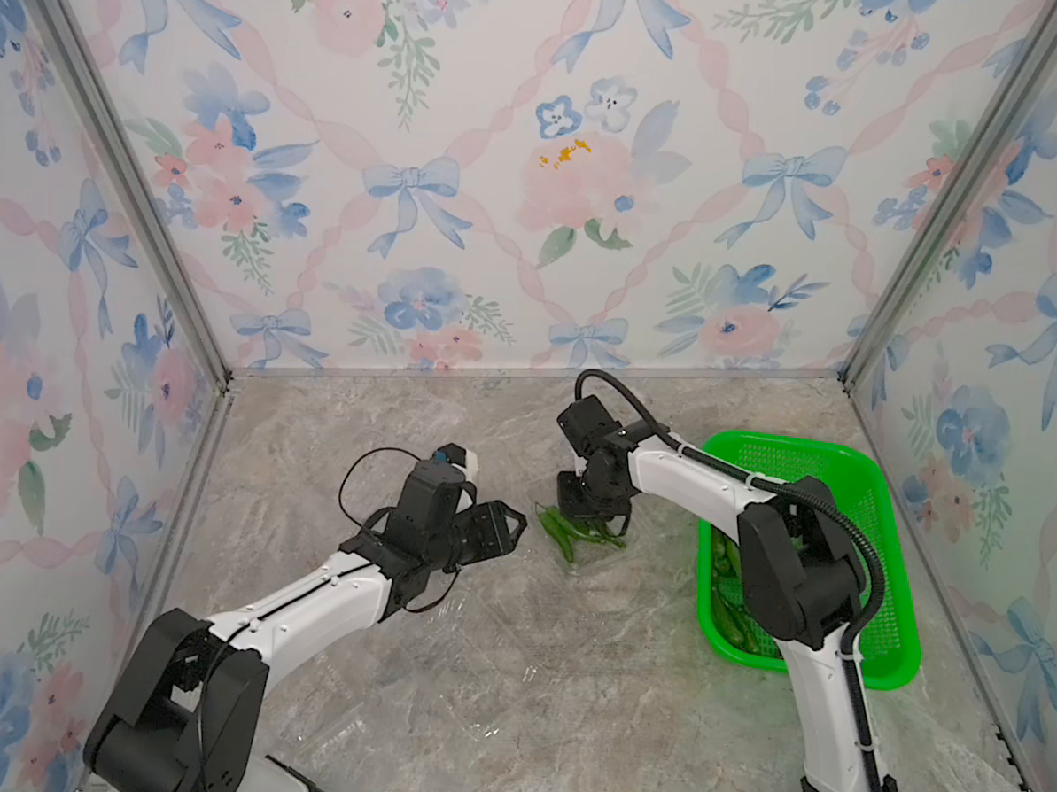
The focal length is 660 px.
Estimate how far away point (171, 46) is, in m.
0.83
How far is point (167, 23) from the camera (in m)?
0.82
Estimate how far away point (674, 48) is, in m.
0.84
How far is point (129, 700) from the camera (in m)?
0.46
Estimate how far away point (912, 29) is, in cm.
82.2
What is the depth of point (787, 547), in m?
0.58
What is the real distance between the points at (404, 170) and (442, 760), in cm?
80.8
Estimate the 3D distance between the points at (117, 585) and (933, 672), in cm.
114.0
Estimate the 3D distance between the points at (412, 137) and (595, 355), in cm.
51.0
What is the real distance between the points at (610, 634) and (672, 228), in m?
0.63
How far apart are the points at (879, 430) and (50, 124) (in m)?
1.34
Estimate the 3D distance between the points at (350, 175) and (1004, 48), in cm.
87.3
